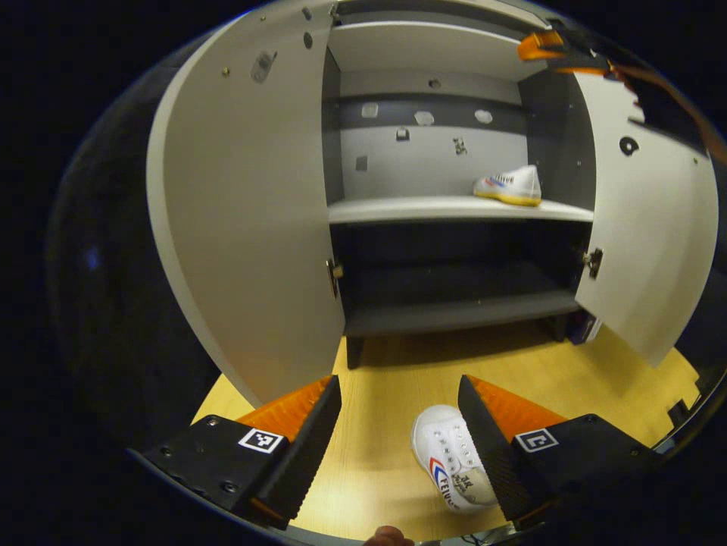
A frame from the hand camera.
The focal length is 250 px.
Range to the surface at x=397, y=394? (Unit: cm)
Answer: 33.9 cm
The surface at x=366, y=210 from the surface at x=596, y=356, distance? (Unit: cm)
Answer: 54.6 cm
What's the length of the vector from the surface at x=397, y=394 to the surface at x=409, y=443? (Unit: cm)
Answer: 9.8 cm
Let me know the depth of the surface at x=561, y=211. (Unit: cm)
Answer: 27.1 cm
